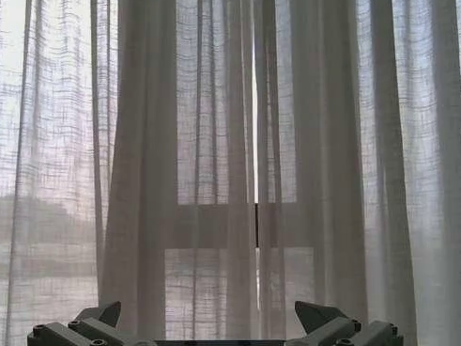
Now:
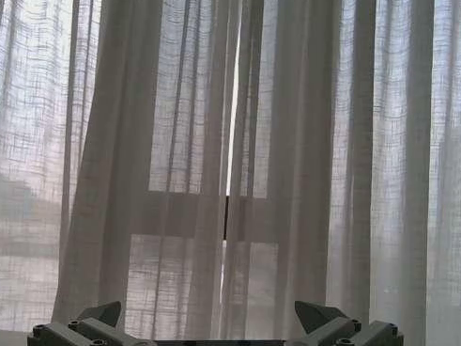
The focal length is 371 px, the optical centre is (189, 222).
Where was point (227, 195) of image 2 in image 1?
[256, 202]
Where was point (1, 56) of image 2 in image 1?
[29, 93]
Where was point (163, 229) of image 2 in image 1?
[196, 242]
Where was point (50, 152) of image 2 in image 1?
[81, 178]
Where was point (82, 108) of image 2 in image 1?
[107, 132]
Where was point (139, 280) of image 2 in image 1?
[176, 294]
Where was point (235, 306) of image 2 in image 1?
[273, 314]
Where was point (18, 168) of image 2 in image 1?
[52, 196]
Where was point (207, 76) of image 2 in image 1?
[225, 88]
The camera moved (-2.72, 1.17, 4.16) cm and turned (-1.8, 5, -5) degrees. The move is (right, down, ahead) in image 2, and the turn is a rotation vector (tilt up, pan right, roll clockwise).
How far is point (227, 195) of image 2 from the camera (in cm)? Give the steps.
Match in image 1: (256, 202)
Lens distortion: small
With the camera's turn undone = (256, 202) rotated by (1.8, -5, 5) degrees = (225, 195)
Shift in x = 225 - 227 = -2 px, too small to triangulate
Depth by eye ~ 557.1 cm
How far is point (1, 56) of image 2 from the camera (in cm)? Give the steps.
Match in image 1: (29, 93)
Lens distortion: small
With the camera's turn undone = (29, 93) rotated by (1.8, -5, 5) degrees = (0, 58)
Shift in y = 58 - 56 = 2 px, too small to triangulate
Depth by eye ~ 613.6 cm
